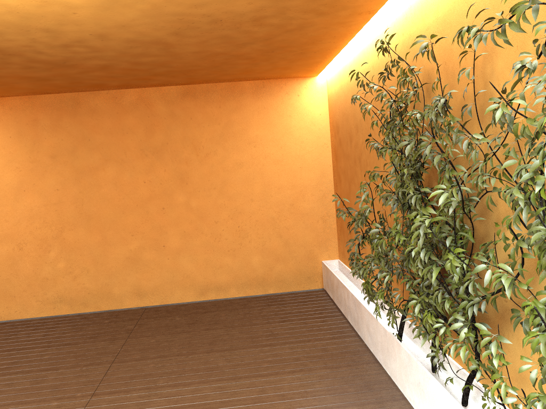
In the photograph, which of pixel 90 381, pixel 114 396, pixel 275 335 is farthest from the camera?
pixel 275 335

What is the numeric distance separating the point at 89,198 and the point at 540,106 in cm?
570

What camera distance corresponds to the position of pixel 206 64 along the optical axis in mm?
5240

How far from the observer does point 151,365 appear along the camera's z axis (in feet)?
14.9

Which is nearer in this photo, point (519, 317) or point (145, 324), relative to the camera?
point (519, 317)

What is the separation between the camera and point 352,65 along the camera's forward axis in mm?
5176

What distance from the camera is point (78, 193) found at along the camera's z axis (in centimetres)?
642

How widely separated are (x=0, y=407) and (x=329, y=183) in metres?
4.58

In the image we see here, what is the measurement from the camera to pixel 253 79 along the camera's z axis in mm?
6379

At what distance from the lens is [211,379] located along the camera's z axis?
4126 millimetres

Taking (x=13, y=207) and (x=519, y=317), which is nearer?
(x=519, y=317)

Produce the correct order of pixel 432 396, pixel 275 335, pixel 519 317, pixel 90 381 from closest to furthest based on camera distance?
pixel 519 317
pixel 432 396
pixel 90 381
pixel 275 335

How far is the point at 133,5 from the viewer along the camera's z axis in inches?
127

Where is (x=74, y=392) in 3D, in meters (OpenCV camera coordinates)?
(-1.72, 1.63, 4.09)

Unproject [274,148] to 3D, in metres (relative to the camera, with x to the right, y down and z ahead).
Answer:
(0.02, -0.78, 6.60)

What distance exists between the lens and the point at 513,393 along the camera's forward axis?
1943mm

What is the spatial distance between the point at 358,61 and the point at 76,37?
272cm

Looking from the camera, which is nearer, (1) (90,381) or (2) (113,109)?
(1) (90,381)

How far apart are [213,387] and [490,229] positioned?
260 cm

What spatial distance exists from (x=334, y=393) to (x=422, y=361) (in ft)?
2.36

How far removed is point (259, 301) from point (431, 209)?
166 inches

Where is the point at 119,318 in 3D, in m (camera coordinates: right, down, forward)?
(-1.98, 1.48, 6.11)

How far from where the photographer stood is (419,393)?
3.28 m
